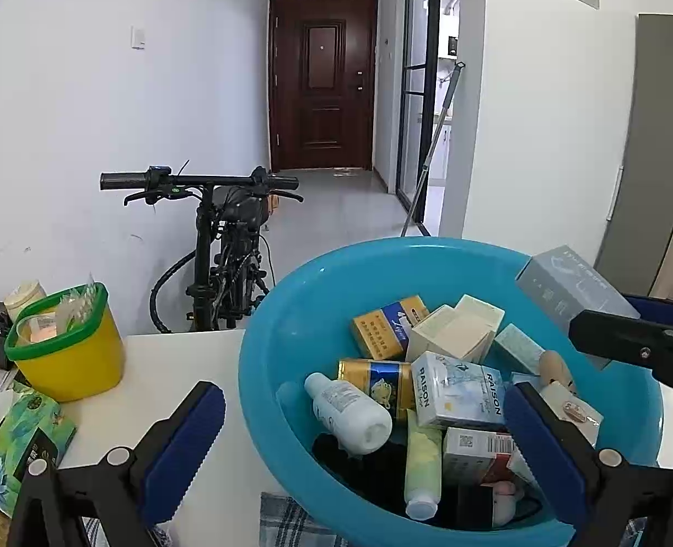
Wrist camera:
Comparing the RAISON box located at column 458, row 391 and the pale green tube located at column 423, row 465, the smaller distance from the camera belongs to the pale green tube.
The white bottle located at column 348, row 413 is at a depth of 21.4 centimeters.
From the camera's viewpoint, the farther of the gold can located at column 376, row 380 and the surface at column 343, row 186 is the surface at column 343, row 186.
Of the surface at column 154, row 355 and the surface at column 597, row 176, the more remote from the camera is the surface at column 597, row 176.
